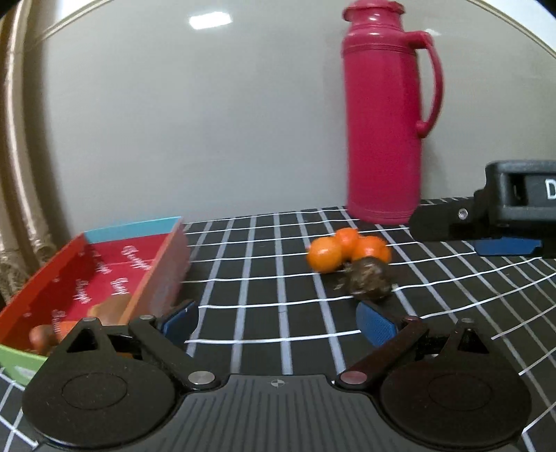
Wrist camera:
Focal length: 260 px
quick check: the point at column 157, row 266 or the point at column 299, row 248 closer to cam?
point at column 157, row 266

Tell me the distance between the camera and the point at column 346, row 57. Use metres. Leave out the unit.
0.314

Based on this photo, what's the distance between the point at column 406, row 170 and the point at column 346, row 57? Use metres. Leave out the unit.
0.198

